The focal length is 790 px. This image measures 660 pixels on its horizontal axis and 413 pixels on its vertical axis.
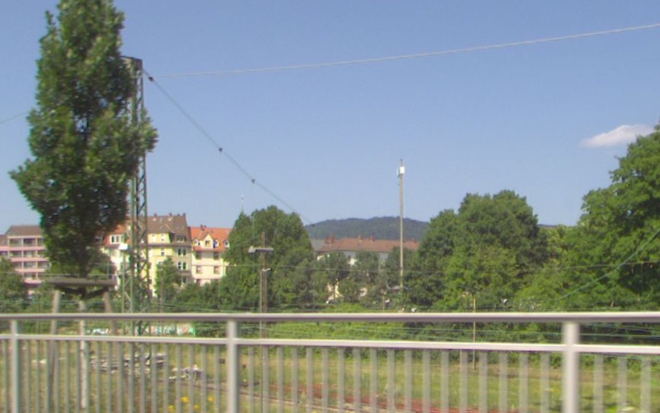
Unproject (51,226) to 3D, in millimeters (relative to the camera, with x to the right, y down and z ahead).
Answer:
(-3085, 250, 9068)

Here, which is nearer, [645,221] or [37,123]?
[37,123]

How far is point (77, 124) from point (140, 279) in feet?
63.6

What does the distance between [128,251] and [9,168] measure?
1834cm

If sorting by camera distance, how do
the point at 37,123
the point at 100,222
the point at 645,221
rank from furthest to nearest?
1. the point at 645,221
2. the point at 100,222
3. the point at 37,123

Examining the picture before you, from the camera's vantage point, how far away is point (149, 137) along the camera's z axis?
9.28 m

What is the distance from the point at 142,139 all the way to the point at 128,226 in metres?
0.98

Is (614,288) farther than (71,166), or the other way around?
(614,288)

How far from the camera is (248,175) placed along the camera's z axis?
3125 centimetres

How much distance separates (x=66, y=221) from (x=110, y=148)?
2.98 ft

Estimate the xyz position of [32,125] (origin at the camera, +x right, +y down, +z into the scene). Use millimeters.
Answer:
(-3068, -768, 8608)

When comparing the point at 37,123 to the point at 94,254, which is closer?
the point at 37,123

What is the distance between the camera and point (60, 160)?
344 inches

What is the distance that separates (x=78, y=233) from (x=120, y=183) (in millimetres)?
863

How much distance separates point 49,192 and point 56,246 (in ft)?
2.15

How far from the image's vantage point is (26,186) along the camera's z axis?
28.7 ft

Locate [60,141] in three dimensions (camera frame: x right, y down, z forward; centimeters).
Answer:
(-282, -62, 873)

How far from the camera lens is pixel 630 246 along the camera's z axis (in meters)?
76.3

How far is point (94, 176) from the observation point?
28.7 ft

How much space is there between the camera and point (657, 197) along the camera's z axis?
3039 inches

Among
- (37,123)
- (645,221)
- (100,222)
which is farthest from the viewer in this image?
(645,221)

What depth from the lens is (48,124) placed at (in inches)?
341

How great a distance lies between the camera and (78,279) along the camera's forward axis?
29.6ft
